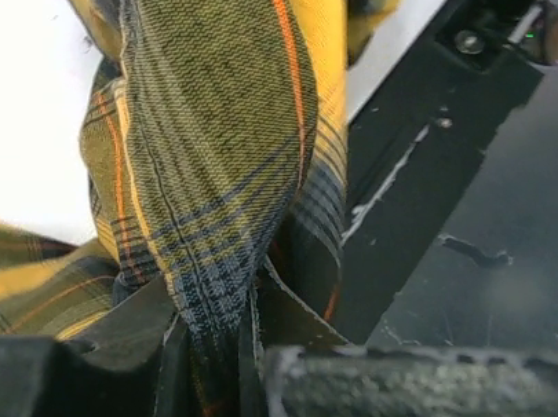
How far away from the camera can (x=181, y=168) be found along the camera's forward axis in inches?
3.50

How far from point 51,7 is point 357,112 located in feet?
1.097

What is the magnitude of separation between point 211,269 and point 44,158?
45.6 centimetres

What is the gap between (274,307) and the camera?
0.093 metres

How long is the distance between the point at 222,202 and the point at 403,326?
45.5 centimetres

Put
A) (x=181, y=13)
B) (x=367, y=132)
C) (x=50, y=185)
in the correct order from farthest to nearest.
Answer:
(x=367, y=132)
(x=50, y=185)
(x=181, y=13)

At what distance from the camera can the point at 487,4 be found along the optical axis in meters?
0.605

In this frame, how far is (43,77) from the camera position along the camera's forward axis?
51.1cm

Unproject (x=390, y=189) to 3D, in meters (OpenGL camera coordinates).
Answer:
(0.110, 0.020, -0.546)

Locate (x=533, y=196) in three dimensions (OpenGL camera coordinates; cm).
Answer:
(26.4, 1.3, -57.5)

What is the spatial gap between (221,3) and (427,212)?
0.490 m

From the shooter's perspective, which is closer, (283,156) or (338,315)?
(283,156)

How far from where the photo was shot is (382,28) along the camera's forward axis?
1.965ft

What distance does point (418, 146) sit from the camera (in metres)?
0.564

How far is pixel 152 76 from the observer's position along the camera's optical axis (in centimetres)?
8.8

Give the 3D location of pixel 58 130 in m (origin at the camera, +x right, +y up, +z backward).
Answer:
(-0.211, 0.075, -0.501)

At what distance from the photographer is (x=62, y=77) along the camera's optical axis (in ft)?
1.689

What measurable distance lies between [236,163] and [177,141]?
0.034 ft

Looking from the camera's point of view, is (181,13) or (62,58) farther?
(62,58)

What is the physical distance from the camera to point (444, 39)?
606mm

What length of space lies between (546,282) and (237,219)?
0.540 metres

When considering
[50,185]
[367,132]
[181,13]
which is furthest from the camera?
[367,132]

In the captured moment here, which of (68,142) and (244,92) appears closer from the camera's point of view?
(244,92)
